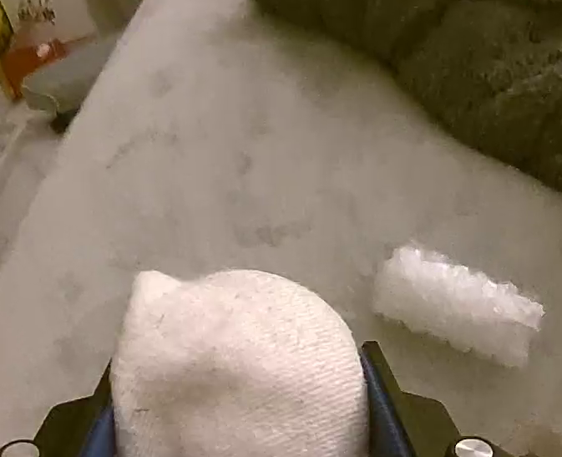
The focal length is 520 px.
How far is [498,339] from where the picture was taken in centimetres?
17.1

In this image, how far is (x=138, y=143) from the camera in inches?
13.84

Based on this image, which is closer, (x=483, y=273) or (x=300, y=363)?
(x=300, y=363)

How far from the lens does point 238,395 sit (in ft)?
0.301

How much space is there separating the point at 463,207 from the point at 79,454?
0.217 meters

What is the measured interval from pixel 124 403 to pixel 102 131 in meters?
0.326

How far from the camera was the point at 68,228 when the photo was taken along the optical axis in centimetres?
30.2

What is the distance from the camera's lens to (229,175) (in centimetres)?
30.2

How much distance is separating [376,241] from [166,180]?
0.457ft

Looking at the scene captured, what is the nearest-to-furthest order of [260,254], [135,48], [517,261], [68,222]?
[517,261]
[260,254]
[68,222]
[135,48]

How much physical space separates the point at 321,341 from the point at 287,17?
37.9cm

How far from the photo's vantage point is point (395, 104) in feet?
1.041

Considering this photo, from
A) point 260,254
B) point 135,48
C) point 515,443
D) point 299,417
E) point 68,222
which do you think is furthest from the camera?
point 135,48

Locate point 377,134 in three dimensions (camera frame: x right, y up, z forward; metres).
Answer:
(0.058, 0.055, 0.298)

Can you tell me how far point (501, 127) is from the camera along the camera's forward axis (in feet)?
0.826

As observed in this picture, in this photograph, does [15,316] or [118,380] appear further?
[15,316]

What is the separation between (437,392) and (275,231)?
0.117 metres

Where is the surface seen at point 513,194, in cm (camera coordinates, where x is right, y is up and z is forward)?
(11.9, 1.7, 24.3)

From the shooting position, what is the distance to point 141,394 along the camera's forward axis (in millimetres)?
93

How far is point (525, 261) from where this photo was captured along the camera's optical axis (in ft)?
0.706

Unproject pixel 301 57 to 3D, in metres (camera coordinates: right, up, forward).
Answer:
(0.017, 0.134, 0.386)

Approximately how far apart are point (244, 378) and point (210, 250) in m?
0.172

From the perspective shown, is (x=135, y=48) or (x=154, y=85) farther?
(x=135, y=48)
